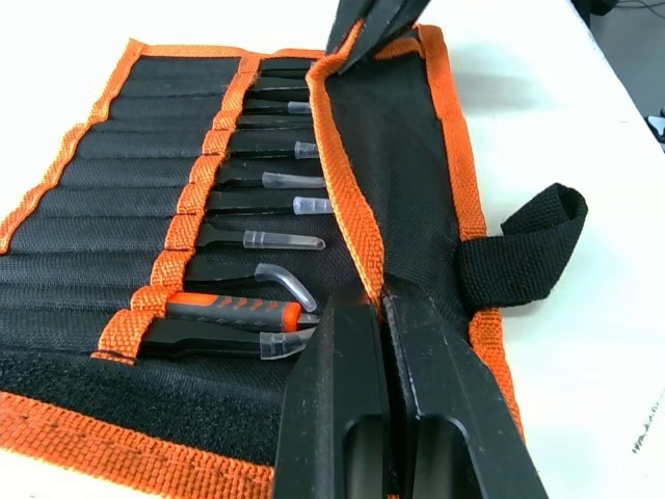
distance the black strap at 524,244 to the spot at 248,436 = 9.1 centimeters.
distance the spot at 534,413 to the spot at 543,23 = 24.2 centimeters.
distance the spot at 411,338 to the spot at 368,264 = 3.3 centimeters.
